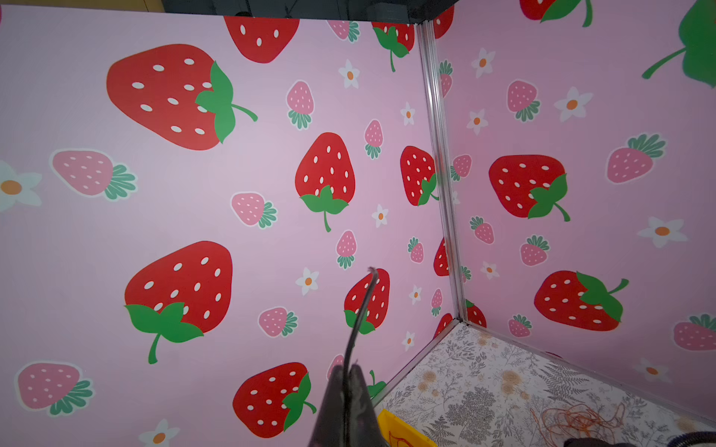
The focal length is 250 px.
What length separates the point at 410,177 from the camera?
78.7cm

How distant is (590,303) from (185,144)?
0.997 meters

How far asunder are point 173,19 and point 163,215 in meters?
0.317

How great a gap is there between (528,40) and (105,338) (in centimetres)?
100.2

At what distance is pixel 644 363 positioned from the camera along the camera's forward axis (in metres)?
0.604

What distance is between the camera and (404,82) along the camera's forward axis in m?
0.729

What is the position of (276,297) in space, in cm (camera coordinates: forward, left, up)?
(58.1, 16.4, -13.7)

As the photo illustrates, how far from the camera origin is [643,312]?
0.573 meters

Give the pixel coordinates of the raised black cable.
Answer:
(360, 316)

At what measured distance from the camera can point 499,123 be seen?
0.666 metres

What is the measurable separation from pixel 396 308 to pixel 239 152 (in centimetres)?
61.7

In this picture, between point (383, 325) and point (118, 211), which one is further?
point (383, 325)

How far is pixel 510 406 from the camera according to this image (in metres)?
0.635

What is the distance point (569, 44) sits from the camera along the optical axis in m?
0.515

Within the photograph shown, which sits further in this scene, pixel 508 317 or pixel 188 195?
pixel 508 317

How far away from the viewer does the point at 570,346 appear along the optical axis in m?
0.725

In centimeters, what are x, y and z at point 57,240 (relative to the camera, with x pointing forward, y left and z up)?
(37.6, 43.7, -0.8)

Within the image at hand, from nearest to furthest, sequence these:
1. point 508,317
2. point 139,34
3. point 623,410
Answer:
point 139,34 → point 623,410 → point 508,317
